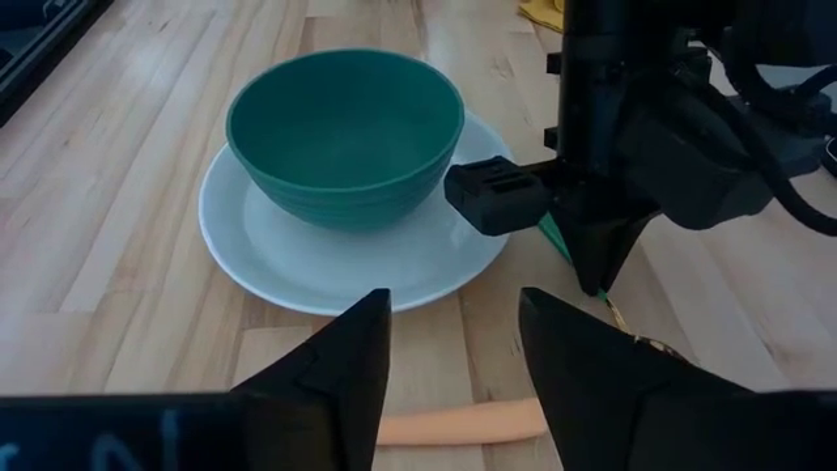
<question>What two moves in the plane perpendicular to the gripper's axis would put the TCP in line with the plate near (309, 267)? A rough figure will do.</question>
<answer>left: 9 centimetres and down: 6 centimetres</answer>
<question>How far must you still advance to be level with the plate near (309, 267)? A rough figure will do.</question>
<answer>about 16 centimetres</answer>
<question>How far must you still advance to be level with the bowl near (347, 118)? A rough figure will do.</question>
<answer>about 24 centimetres</answer>
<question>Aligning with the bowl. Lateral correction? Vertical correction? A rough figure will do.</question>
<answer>left: 7 centimetres and up: 3 centimetres</answer>
